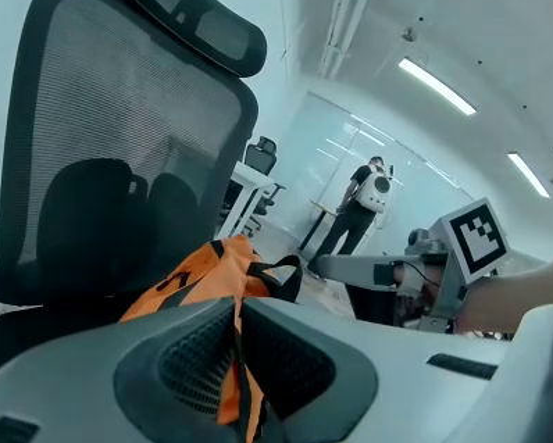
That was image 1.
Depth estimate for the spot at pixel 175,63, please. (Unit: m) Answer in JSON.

{"estimate_m": 0.30}

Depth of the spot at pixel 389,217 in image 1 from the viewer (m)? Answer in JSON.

{"estimate_m": 3.68}

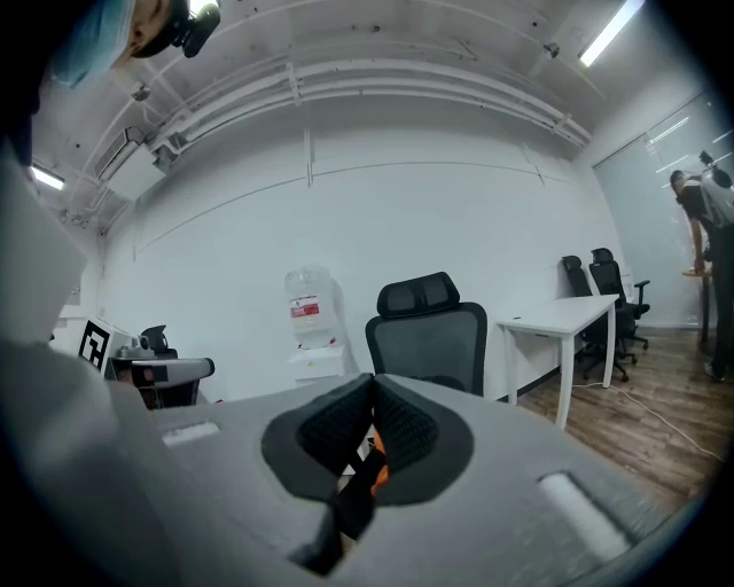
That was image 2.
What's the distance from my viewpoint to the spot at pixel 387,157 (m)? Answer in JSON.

{"estimate_m": 1.30}

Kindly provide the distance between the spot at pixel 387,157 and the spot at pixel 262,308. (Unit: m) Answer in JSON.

{"estimate_m": 1.60}

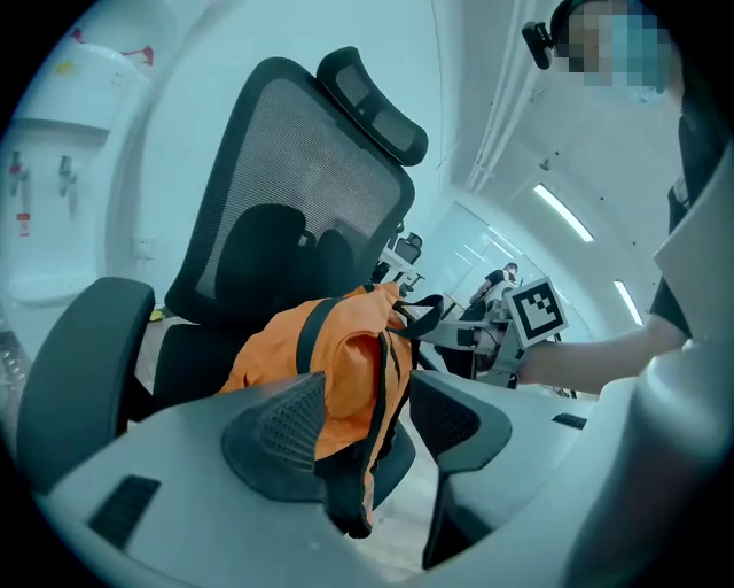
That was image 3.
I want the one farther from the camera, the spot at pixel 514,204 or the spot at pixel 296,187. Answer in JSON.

{"estimate": "spot at pixel 514,204"}

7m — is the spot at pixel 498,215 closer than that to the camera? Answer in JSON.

{"estimate": true}

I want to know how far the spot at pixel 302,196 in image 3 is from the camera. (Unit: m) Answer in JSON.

{"estimate_m": 0.32}

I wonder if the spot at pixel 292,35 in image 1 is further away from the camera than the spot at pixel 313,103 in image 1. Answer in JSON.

{"estimate": false}

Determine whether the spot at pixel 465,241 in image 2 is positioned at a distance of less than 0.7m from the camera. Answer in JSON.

{"estimate": false}

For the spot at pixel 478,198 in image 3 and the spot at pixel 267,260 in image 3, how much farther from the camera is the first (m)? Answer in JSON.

{"estimate_m": 2.61}

